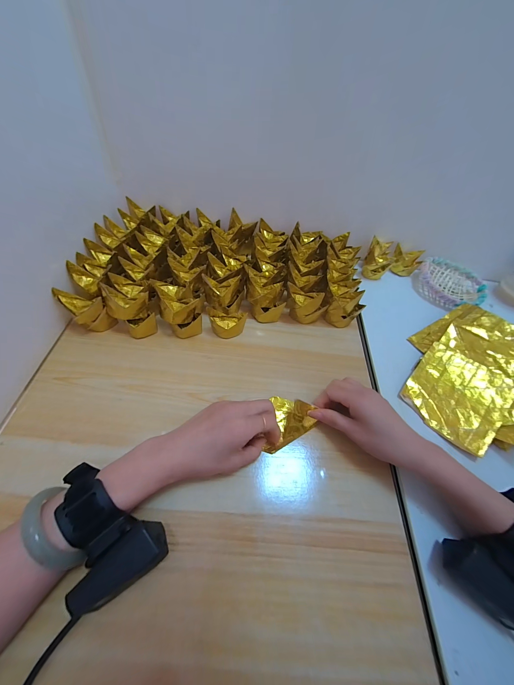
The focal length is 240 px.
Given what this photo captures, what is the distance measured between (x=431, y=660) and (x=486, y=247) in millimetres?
675

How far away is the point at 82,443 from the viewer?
0.27 metres

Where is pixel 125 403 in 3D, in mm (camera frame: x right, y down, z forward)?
(-165, 77, 304)

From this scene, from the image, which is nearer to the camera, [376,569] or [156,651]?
[156,651]

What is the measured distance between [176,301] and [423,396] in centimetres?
37.4

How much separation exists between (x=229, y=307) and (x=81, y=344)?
22.2cm

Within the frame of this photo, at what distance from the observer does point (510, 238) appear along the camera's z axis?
477 millimetres

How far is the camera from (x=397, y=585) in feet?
0.75

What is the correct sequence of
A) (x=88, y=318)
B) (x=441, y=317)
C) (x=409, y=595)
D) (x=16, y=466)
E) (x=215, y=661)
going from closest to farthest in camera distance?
1. (x=215, y=661)
2. (x=409, y=595)
3. (x=16, y=466)
4. (x=88, y=318)
5. (x=441, y=317)

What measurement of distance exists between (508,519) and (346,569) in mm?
149

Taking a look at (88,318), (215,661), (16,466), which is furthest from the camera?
(88,318)

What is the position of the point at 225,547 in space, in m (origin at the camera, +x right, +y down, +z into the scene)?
(-0.030, 0.197, 0.231)

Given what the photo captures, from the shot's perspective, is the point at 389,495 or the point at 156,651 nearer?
the point at 156,651

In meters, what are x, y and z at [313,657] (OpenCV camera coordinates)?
(0.045, 0.251, 0.192)

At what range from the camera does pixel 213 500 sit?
0.838 ft

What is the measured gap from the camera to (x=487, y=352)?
0.36 m

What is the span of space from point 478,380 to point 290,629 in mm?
365

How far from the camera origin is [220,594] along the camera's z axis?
0.692 feet

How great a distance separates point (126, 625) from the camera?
0.20m

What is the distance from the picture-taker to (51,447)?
0.27m

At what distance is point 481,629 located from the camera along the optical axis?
0.698ft

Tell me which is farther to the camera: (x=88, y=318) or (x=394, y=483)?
(x=88, y=318)

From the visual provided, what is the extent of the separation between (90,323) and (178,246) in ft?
0.65
